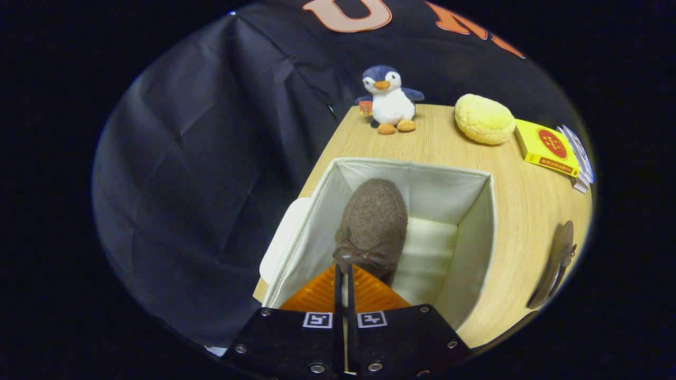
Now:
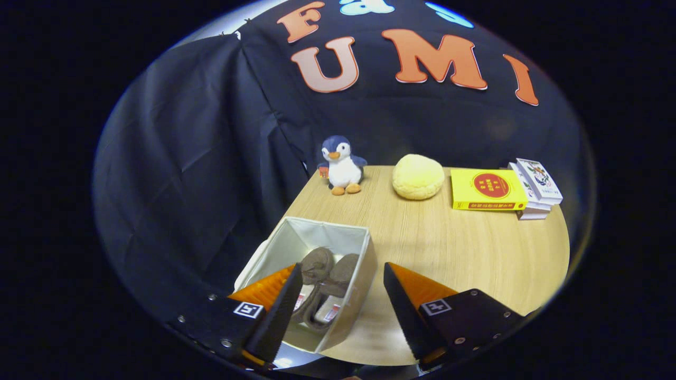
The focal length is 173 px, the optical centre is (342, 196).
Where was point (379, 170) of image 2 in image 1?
[431, 109]
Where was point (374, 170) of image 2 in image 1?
[425, 109]
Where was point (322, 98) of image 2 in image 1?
[348, 39]
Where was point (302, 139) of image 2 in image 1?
[325, 81]
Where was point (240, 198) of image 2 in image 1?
[258, 154]
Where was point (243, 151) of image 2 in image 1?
[255, 101]
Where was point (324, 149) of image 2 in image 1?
[367, 78]
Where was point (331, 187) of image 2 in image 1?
[376, 124]
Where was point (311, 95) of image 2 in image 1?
[332, 37]
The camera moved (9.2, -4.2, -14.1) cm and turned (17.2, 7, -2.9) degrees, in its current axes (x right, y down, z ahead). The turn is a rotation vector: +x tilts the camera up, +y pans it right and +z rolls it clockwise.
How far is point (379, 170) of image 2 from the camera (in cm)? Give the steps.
In image 1: (431, 109)
Lens distortion: too large to triangulate
Depth ≈ 67.5 cm
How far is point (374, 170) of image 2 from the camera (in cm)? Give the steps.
In image 1: (425, 109)
Lens distortion: too large to triangulate
Depth ≈ 67.5 cm
